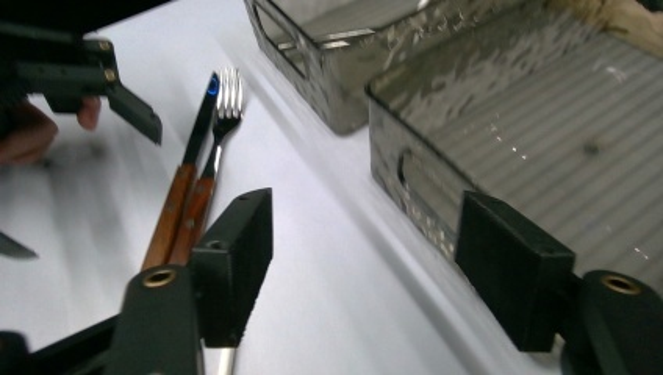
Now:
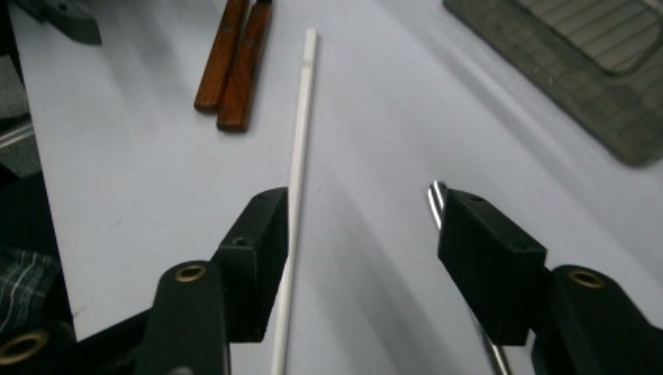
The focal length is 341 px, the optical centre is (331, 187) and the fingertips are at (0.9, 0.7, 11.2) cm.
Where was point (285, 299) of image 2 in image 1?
out of view
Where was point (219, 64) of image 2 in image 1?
[161, 247]
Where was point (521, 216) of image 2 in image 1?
out of view
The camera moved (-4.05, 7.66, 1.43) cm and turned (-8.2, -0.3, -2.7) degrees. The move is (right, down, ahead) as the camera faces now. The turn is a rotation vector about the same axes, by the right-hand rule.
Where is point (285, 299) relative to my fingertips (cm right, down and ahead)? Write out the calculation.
Match in image 1: out of view, so can't triangulate
Depth by eye ≈ 15.1 cm
Right of the camera = (x − centre x) × depth / focal length = (285 − 331) × 15.1 / 341 = -2.0 cm
Down from the camera = (y − centre y) × depth / focal length = (299 − 187) × 15.1 / 341 = 5.0 cm
From the fingertips = (right, down, depth) − fingertips = (-2.0, 5.0, 15.1) − (0.9, 0.7, 11.2) = (-2.9, 4.3, 3.9) cm
If I closed now, would that point be between the fingertips? no
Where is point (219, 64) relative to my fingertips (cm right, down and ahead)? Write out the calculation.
Match in image 1: (161, 247)
Lens distortion: small
With the camera's turn undone = (161, 247) rotated by (8.2, 0.3, 2.7) degrees = (164, 190)
Parallax in y = 190 − 64 = 126 px
Pixels from centre = 190 − 187 = 3 px
Depth = (focal length × move down − pixels from centre × move ahead) / parallax = (341 × 7.66 − 3 × 1.43) / 126 = (2612.06 − 4.29) / 126 = 2607.77 / 126 = 20.7 cm
Right of the camera = (x − centre x) × depth / focal length = (219 − 331) × 20.7 / 341 = -6.8 cm
Down from the camera = (y − centre y) × depth / focal length = (64 − 187) × 20.7 / 341 = -7.5 cm
From the fingertips = (right, down, depth) − fingertips = (-6.8, -7.5, 20.7) − (0.9, 0.7, 11.2) = (-7.7, -8.2, 9.5) cm
If I closed now, would that point be between the fingertips? no
